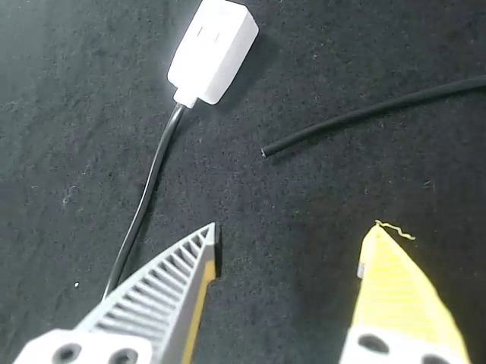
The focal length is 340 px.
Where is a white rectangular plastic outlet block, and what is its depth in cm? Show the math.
Pixel: (222, 32)
Edges: (182, 38), (238, 68)
Span in pixels = √((238 - 182)² + (68 - 38)²) = 64 px
True span ≈ 3.4 cm
Depth = focal length × true span / span in pixels = 340 × 3.4 / 64 = 18.1 cm
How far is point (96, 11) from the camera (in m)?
0.255
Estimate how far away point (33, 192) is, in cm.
22.8
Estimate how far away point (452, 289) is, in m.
0.132
